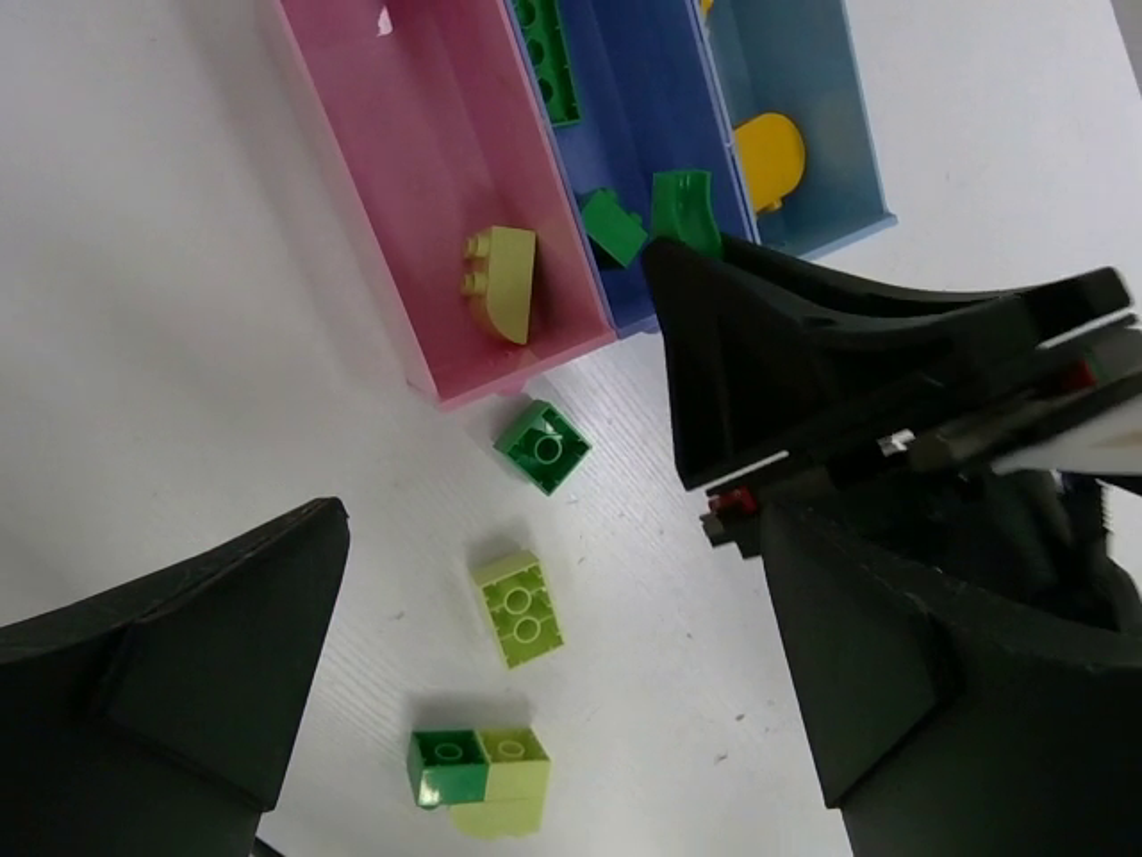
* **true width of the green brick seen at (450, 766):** 4 cm
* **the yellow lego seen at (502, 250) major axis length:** 4 cm
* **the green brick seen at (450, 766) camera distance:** 32 cm
